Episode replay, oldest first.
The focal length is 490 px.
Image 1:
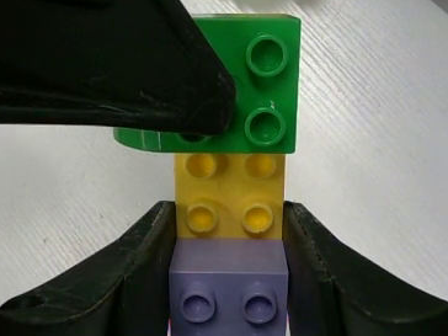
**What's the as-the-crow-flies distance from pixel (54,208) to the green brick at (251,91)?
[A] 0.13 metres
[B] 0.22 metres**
B

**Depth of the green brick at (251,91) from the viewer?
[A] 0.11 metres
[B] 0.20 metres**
A

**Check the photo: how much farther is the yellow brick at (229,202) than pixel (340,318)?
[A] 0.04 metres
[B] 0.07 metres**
B

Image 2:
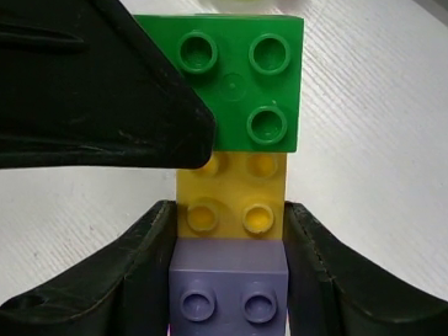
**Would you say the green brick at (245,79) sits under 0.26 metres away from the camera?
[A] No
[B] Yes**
B

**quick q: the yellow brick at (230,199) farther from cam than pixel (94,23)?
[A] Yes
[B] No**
A

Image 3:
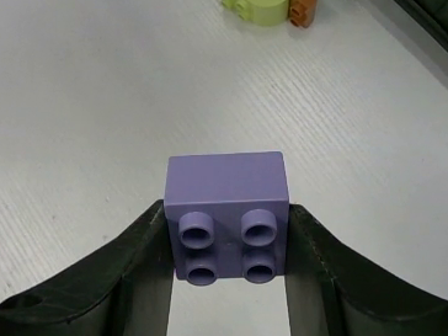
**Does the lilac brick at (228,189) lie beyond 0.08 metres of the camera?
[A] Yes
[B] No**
A

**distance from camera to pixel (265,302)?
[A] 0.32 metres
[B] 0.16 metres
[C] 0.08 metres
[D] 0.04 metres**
A

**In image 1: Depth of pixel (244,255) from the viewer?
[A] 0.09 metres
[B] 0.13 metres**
B

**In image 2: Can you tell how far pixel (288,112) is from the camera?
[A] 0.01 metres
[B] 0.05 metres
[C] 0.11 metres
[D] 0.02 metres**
C

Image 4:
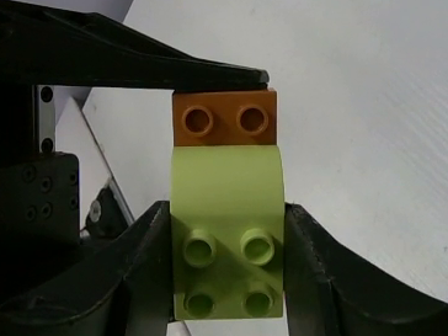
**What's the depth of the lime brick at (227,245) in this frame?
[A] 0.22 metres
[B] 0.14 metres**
B

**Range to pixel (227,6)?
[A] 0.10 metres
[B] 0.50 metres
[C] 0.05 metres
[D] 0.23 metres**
B

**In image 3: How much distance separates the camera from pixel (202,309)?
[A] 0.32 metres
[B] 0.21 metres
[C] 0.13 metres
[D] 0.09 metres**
A

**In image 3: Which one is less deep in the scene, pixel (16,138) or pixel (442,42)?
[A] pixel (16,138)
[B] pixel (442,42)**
B

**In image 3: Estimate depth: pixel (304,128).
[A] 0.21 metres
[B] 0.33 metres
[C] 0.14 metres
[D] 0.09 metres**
B

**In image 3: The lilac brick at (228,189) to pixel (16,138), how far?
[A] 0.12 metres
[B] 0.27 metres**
B

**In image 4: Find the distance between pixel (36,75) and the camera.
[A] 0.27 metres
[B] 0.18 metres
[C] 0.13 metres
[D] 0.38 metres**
C

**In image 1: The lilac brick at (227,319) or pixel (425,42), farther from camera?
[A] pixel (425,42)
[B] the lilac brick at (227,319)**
A

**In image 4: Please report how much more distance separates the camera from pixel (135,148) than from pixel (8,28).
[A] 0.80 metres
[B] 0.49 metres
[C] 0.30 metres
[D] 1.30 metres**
B

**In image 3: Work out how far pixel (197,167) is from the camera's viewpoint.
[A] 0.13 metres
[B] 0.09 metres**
A

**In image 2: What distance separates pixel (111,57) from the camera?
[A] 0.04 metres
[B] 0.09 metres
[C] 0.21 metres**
B

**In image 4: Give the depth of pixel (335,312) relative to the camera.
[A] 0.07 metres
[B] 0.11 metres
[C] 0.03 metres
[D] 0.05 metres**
A

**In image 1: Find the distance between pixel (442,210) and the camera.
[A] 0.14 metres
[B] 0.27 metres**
B

